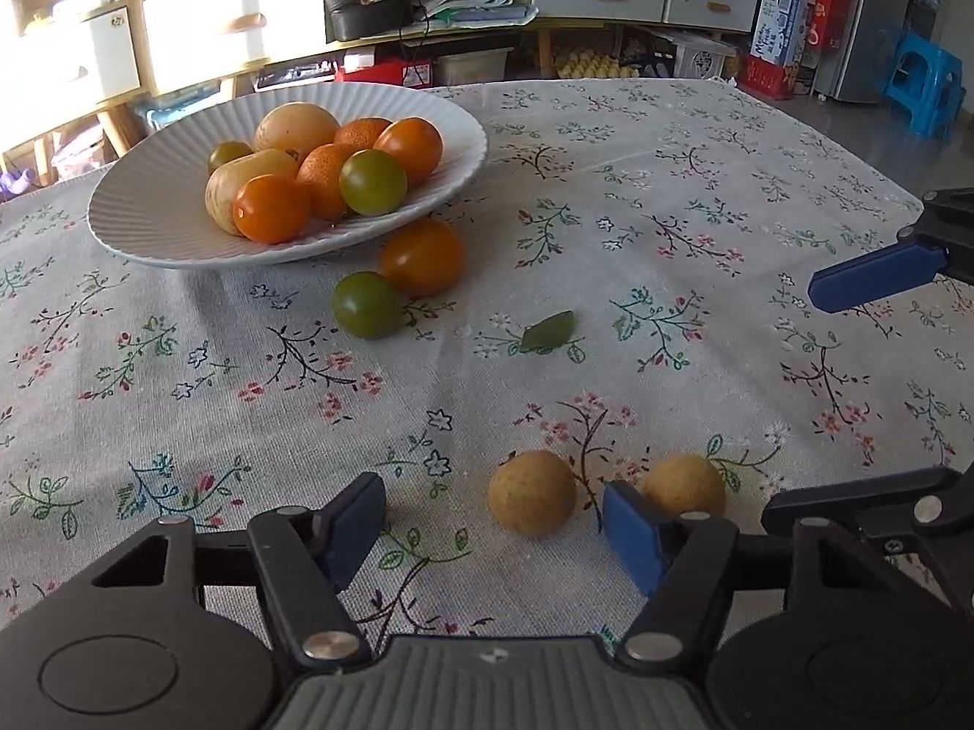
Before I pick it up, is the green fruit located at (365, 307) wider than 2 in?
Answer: No
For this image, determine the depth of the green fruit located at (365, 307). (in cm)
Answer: 20.1 cm
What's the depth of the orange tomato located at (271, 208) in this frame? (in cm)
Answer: 20.7 cm
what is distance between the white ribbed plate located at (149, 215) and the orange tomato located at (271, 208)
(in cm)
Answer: 8.4 cm
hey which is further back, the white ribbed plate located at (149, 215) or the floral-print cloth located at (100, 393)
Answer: The white ribbed plate
